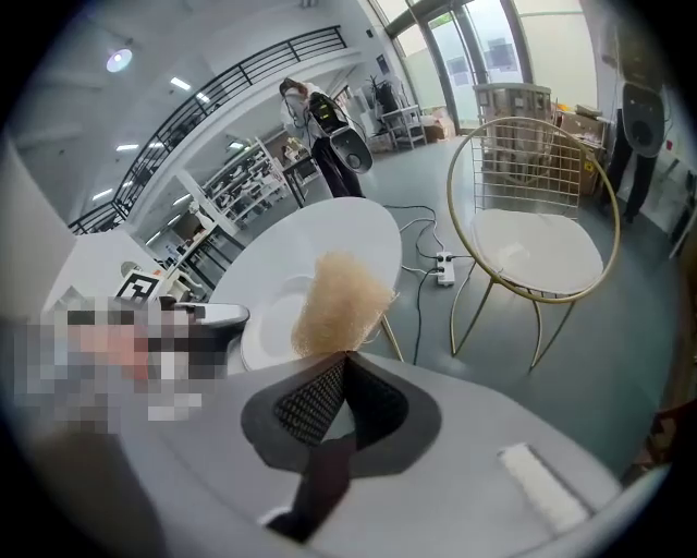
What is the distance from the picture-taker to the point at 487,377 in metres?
0.485

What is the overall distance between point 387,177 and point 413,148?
50.24 inches

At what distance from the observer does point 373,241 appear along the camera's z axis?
0.263 metres

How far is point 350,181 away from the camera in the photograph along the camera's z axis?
1670 mm

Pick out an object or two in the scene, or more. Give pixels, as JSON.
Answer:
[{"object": "person", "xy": [309, 119]}, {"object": "sponge", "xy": [340, 296]}, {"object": "plate", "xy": [272, 322]}]

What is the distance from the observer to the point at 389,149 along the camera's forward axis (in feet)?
9.970

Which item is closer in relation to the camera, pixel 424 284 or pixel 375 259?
pixel 375 259

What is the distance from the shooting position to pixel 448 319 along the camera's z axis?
0.714 metres

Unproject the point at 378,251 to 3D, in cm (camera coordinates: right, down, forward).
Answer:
(4.5, -3.3, 24.3)

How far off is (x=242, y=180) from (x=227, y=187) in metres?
0.483

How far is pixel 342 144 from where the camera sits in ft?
4.218

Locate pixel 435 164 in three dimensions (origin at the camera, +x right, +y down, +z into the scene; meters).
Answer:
(1.181, -1.484, 1.848)

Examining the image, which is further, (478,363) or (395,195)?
(395,195)

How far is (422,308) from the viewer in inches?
31.62

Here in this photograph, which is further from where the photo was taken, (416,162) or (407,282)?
(416,162)

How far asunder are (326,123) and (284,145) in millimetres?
4758

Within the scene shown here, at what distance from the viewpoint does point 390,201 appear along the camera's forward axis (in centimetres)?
163.6

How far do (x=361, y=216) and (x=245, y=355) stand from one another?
317 mm
